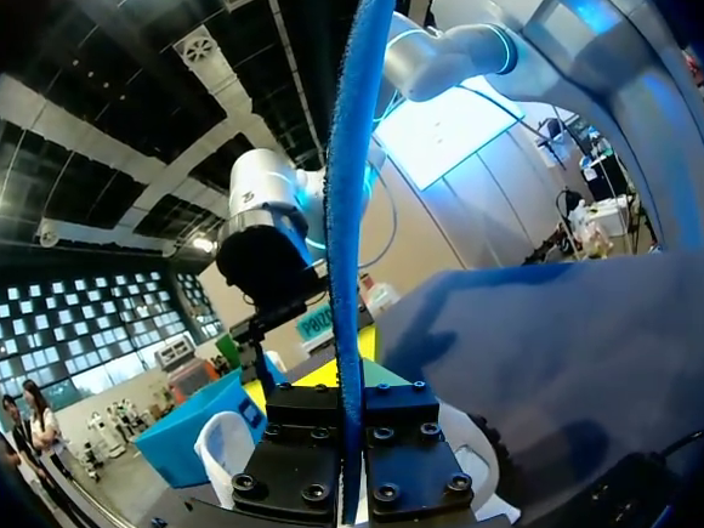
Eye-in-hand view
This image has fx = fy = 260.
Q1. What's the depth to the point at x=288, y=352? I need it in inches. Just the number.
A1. 96.4

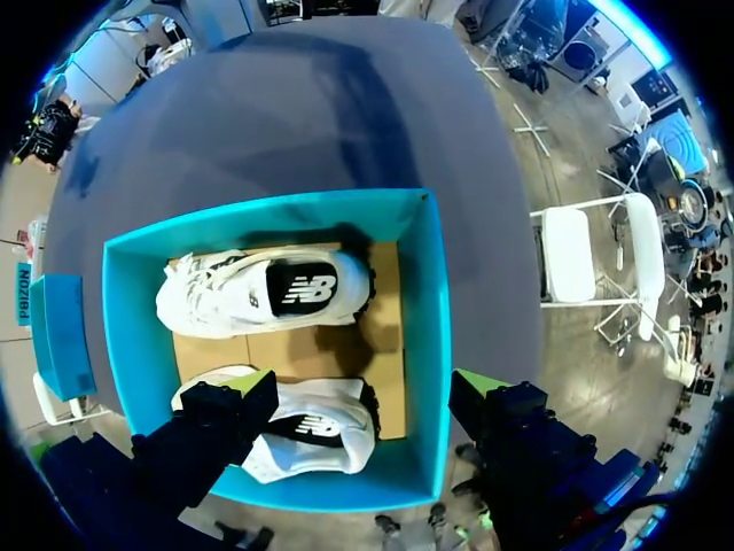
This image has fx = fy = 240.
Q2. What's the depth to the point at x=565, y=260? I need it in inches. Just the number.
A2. 27.0

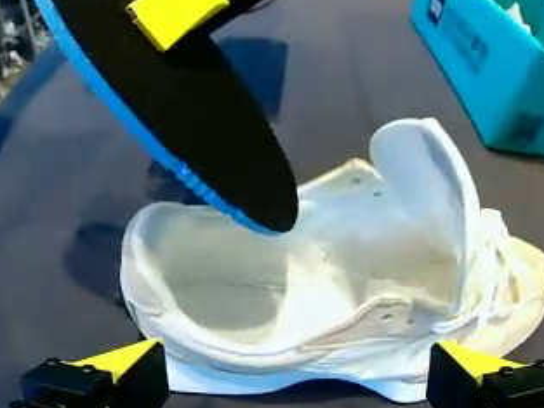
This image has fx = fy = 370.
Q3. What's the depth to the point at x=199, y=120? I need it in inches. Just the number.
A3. 4.6

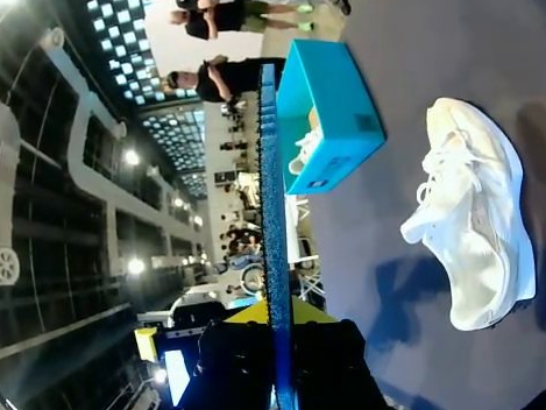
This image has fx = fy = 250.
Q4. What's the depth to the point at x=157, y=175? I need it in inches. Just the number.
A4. 299.0

